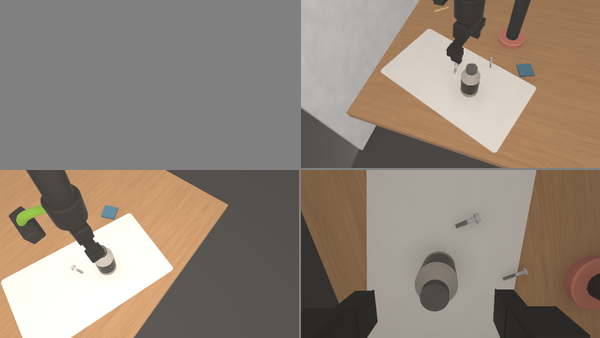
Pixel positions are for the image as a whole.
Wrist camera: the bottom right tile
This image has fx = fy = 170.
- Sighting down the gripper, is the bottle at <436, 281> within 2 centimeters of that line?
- yes
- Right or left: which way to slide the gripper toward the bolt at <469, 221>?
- From what I can see, right.
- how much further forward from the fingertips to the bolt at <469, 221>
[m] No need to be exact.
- That'd be 0.16 meters.
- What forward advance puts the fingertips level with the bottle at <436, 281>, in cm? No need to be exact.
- Looks like 6 centimeters.
